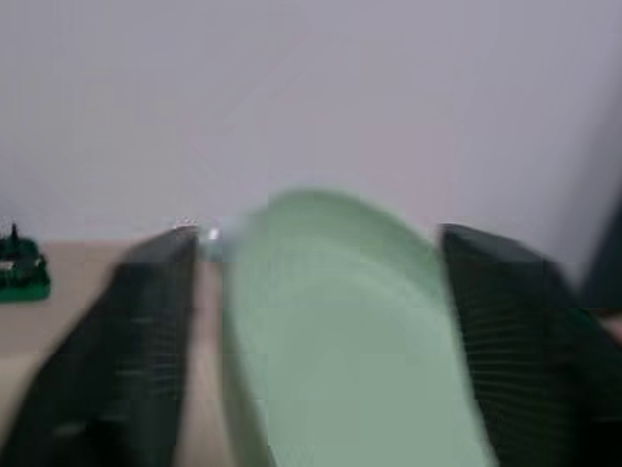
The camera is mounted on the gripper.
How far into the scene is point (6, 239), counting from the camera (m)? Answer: About 0.548 m.
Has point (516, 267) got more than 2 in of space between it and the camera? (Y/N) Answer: Y
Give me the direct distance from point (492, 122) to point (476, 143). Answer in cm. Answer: That's roughly 3.9 cm.
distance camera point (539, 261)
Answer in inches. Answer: Close to 3.3 in.
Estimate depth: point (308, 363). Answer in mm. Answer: Maybe 201 mm.
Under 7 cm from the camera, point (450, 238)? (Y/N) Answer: N
